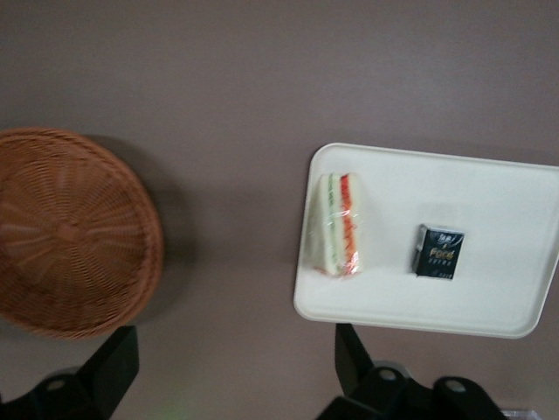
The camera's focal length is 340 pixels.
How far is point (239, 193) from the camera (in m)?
0.486
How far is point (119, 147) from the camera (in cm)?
47.2
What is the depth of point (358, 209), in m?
0.485
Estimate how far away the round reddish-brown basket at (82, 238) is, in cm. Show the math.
Real span ≈ 27.7 cm
Opposite edges: (81, 136), (81, 337)
Apparent span = 337 − 136 = 201 px
Depth = focal length × real span / apparent span = 340 × 27.7 / 201 = 46.9 cm
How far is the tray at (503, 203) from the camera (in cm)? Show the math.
Real span ≈ 26.8 cm
Opposite edges: (420, 329), (439, 155)
Apparent span = √((439 − 420)² + (329 − 155)²) = 175 px
Depth = focal length × real span / apparent span = 340 × 26.8 / 175 = 52.1 cm
